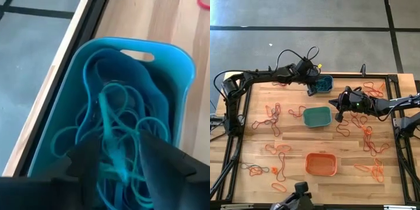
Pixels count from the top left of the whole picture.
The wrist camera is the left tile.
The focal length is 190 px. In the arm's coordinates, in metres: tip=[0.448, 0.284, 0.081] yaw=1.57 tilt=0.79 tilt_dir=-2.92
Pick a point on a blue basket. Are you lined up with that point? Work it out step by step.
Blue basket: at (174, 55)
Where the gripper would land if lowered vertically: (131, 156)
Error right in the image ≈ 0.043 m
Error up in the image ≈ 0.076 m
Image right, in the arm's axes = (cos(yaw), sin(yaw)) = (cos(1.57), sin(1.57)) = (0.001, 1.000)
Image up, in the arm's axes = (-sin(yaw), cos(yaw)) = (-1.000, 0.001)
Move = error right × image right + error up × image up = 0.043 × (0.001, 1.000) + 0.076 × (-1.000, 0.001) = (-0.076, 0.043) m
Target = tip + move = (0.448, 0.284) + (-0.076, 0.043) = (0.372, 0.327) m
Distance to move = √((-0.076)² + 0.043²) = 0.087 m
Lined up (within 0.02 m)? 0.087 ≥ 0.02, so no
